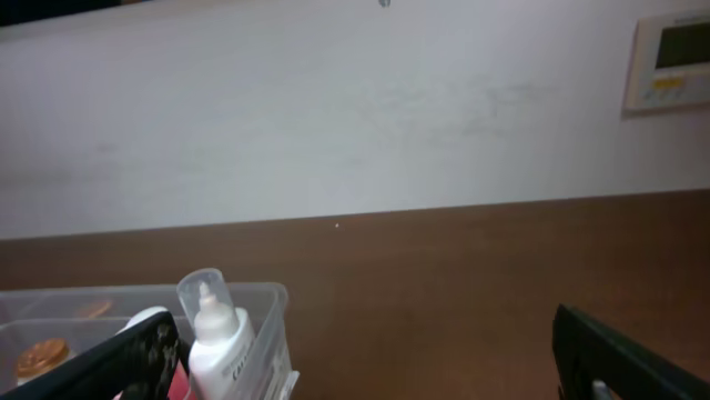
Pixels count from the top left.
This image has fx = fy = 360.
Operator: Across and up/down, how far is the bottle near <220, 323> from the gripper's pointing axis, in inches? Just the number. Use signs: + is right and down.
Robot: (-3.6, 4.4)
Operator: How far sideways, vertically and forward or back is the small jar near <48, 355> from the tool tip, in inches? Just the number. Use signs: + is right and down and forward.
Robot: (-11.3, 7.9, 6.7)
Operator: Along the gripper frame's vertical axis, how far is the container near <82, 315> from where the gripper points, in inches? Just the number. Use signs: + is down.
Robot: 6.9
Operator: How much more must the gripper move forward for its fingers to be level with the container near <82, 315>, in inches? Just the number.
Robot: 7.6
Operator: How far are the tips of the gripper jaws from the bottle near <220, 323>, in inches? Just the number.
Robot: 7.4
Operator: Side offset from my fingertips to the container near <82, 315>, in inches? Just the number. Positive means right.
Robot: -10.3
